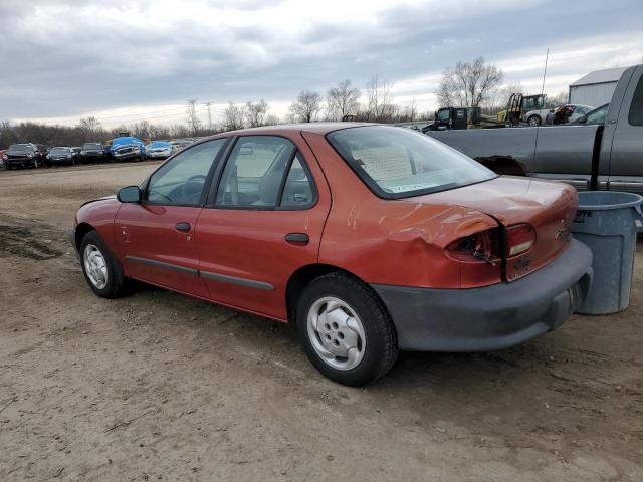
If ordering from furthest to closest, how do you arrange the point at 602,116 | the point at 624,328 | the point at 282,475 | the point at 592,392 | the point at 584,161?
the point at 602,116 > the point at 584,161 > the point at 624,328 > the point at 592,392 > the point at 282,475

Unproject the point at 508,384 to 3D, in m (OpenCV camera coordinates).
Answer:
(1.13, 0.86, 3.04)

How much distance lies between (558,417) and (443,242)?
1.15 m

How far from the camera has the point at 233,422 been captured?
2.78m

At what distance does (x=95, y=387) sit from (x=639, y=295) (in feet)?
14.3

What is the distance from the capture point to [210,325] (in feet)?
13.6

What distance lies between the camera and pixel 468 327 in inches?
100

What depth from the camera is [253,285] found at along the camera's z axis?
339cm

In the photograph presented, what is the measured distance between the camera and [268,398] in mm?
3014

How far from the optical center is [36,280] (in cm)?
571

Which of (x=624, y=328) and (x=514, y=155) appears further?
(x=514, y=155)

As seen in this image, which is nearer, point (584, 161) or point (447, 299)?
point (447, 299)

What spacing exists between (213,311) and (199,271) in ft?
2.55

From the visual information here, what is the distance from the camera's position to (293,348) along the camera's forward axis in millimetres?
3660

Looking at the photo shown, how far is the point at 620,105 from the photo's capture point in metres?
5.64

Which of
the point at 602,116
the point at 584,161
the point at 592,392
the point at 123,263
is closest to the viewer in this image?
the point at 592,392

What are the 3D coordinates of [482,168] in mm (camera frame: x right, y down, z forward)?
(1184, -535, 3705)

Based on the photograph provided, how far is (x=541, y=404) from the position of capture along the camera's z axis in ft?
9.20

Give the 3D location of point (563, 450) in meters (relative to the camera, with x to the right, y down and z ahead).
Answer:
(1.15, 1.00, 2.40)

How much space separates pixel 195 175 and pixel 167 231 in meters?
0.49

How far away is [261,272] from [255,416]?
91cm

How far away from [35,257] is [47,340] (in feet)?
10.9
